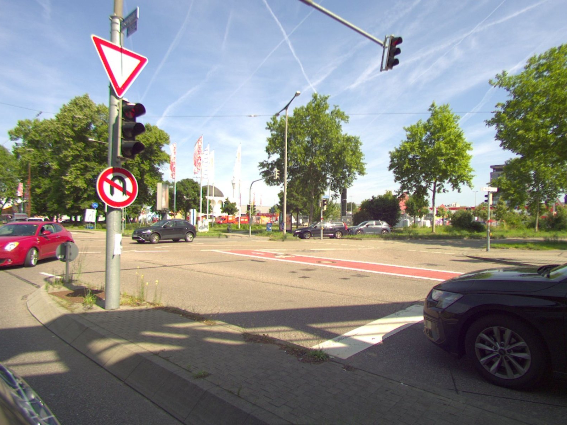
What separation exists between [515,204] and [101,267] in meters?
46.0

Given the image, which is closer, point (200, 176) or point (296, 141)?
point (296, 141)

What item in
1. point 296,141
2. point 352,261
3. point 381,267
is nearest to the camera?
point 381,267

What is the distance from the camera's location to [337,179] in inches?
1570

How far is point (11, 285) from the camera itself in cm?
845

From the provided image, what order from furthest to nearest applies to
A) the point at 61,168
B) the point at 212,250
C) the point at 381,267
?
the point at 61,168 > the point at 212,250 > the point at 381,267

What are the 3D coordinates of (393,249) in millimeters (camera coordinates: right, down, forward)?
(6475, 2109, 20383)

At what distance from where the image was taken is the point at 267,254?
54.2 feet

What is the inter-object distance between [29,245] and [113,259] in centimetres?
298

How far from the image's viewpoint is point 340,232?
30.2 m

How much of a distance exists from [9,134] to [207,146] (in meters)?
51.9

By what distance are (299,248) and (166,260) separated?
365 inches

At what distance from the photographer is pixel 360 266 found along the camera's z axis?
12.0 meters

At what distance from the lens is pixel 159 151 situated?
64203 mm

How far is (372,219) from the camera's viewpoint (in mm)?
45633

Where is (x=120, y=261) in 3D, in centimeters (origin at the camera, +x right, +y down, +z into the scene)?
(-599, 177, 1333)

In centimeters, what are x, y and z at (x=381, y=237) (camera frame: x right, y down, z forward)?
(790, 193, 2796)

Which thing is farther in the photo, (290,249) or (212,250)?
(290,249)

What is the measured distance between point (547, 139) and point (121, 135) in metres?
60.5

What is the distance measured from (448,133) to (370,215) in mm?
14189

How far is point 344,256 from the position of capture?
15934 millimetres

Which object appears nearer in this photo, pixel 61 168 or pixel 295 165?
pixel 295 165

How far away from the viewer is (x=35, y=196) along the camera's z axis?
76.6 m
